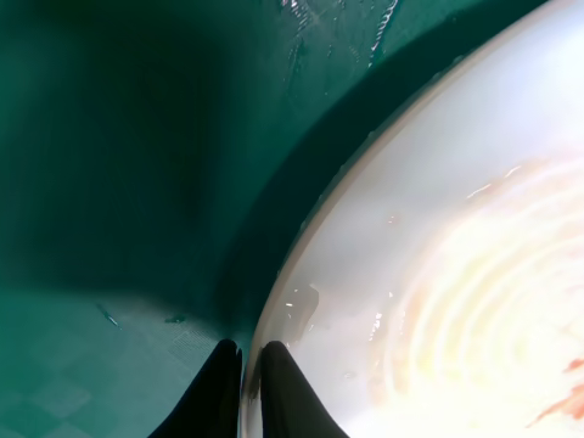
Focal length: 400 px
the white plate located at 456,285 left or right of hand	right
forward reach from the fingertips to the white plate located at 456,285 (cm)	1.1
